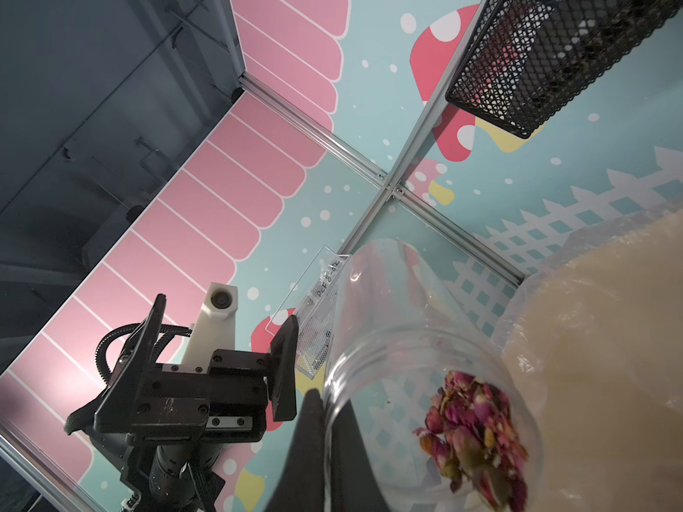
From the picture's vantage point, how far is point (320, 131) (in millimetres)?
817

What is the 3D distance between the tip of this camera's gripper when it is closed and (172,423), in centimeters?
16.8

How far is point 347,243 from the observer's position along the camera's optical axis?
0.783 metres

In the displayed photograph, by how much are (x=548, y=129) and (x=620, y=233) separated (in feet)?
1.117

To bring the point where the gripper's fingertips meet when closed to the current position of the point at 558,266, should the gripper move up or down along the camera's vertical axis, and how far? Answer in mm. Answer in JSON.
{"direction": "up", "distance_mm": 41}

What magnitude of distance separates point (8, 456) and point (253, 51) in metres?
1.060

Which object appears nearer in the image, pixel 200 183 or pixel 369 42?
pixel 369 42

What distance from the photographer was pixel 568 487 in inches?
6.20

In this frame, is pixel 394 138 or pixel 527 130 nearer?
pixel 527 130

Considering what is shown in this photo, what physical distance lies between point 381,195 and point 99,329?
2.655 feet

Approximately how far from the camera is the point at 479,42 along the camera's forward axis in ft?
0.742

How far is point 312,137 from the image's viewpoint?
832mm

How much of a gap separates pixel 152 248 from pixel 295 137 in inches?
19.43

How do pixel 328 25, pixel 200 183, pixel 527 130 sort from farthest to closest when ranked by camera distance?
1. pixel 200 183
2. pixel 328 25
3. pixel 527 130

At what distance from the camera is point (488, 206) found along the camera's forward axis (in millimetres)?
670

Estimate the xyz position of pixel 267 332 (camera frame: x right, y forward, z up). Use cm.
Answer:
(-19.6, 74.6, -18.5)

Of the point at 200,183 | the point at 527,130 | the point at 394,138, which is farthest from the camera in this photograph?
the point at 200,183

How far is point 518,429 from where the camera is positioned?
95mm

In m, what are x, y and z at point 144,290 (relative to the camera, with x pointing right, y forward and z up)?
(-0.522, 0.740, -0.084)

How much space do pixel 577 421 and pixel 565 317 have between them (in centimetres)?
5.9

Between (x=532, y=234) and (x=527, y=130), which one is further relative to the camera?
(x=532, y=234)

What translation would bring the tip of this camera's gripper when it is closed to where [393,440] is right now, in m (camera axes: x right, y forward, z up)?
(0.022, 0.013, -0.016)

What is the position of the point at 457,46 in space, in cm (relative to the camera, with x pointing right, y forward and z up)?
(15.6, 38.6, 26.4)

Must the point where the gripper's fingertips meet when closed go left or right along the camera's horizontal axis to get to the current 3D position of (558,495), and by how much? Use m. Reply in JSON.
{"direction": "right", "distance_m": 0.115}

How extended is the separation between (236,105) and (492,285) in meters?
0.890

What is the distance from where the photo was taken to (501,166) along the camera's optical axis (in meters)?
0.555

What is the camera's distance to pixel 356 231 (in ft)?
2.589
